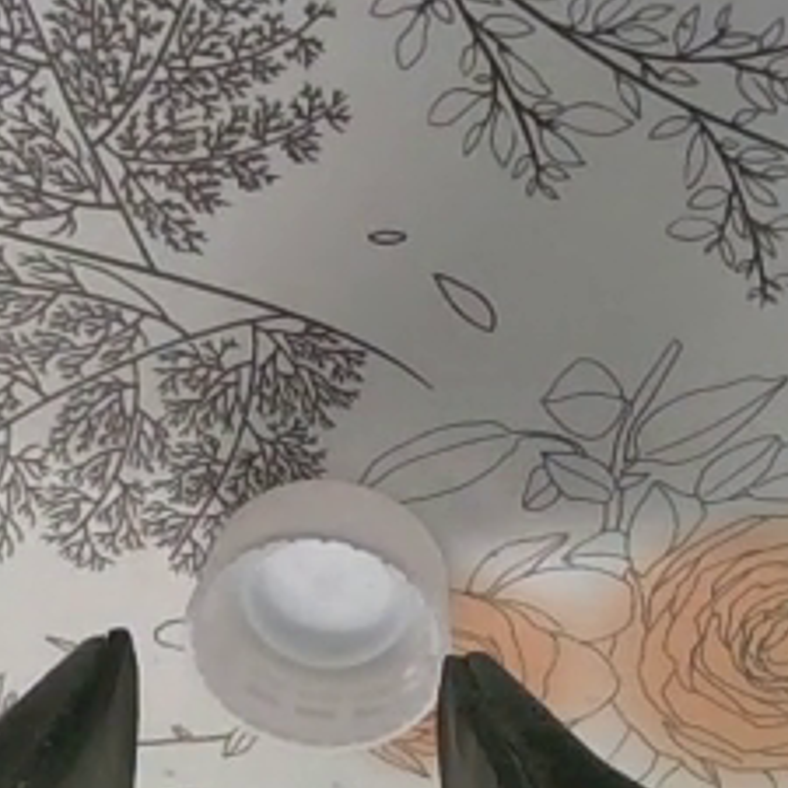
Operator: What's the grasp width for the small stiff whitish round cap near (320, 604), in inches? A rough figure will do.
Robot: 1 inch.
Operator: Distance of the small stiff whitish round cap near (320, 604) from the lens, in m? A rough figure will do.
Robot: 0.16 meters.
